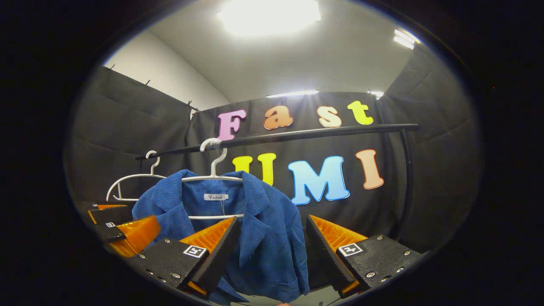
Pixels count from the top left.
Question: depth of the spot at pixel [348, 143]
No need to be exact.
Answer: 80 centimetres

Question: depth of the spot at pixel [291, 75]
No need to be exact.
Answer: 199 centimetres

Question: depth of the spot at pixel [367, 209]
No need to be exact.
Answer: 63 centimetres

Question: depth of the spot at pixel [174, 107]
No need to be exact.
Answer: 97 centimetres

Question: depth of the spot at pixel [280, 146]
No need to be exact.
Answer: 91 centimetres

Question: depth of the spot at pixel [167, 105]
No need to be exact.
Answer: 88 centimetres

